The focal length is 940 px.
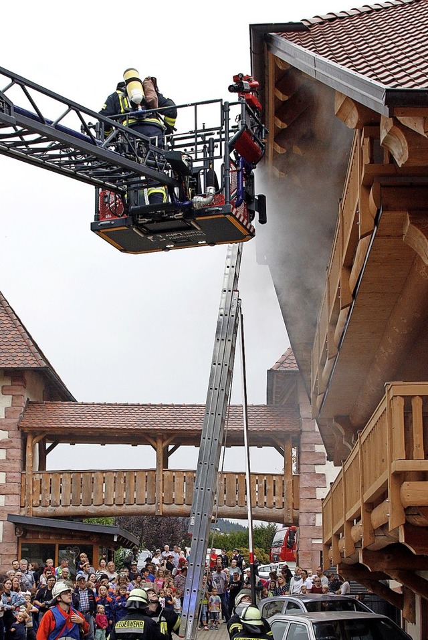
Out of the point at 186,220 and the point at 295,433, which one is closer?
the point at 186,220

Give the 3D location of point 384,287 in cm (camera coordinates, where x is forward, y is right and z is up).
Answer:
(1077, 195, 37)

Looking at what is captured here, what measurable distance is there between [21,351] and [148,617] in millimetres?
18577

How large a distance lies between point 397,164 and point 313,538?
19.0m

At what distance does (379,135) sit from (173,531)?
49.6 m

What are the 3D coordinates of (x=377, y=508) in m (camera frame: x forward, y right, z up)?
(9.41, 1.64, -1.89)

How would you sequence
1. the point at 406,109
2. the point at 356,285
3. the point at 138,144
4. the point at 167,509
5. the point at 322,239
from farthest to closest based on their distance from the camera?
1. the point at 167,509
2. the point at 322,239
3. the point at 138,144
4. the point at 356,285
5. the point at 406,109

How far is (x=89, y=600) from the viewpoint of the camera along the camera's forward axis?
598 inches

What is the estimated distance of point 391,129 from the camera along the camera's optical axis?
723 cm

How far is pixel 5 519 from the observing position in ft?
83.4

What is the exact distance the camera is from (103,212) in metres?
14.0

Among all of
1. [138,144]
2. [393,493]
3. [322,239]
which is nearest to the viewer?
[393,493]

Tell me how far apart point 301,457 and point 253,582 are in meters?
8.71

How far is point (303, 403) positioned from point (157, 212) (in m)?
14.2

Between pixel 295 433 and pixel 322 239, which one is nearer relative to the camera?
pixel 322 239

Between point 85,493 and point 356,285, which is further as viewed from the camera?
point 85,493

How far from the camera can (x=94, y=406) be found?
2758cm

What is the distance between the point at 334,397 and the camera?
1670cm

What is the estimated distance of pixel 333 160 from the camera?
14625 millimetres

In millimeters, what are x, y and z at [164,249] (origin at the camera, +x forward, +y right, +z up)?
(14641, -776, 1094)

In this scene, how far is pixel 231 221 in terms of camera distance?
44.3 ft

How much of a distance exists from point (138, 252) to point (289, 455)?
1376 cm

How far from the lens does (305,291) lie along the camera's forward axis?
19.0 meters
